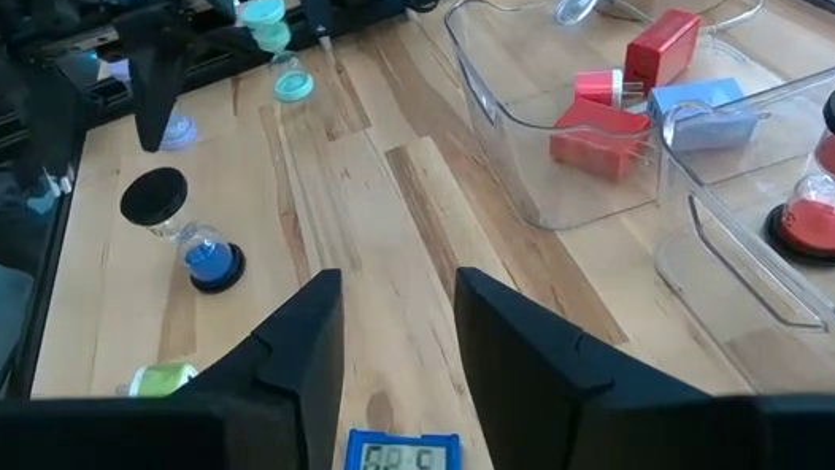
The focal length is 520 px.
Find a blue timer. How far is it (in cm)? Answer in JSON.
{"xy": [389, 459], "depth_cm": 27.8}
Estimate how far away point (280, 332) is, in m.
0.07
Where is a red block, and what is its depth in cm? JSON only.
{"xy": [600, 153], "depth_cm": 36.6}
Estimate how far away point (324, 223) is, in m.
0.42
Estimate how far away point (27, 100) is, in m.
0.31
